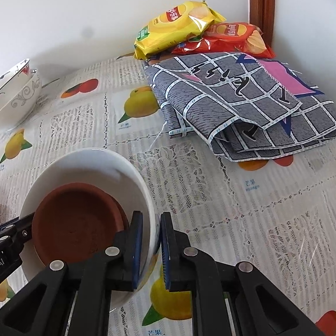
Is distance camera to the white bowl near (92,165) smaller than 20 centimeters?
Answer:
yes
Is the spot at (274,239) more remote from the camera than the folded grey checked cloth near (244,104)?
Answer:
no
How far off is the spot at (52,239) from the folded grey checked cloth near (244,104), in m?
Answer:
Roughly 0.233 meters in a straight line.
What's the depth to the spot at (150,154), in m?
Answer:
Somewhere near 0.201 meters.
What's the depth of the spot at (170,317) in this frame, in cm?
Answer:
Roughly 11.3 centimeters.
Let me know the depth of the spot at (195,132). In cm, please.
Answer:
Close to 20.6 centimeters.
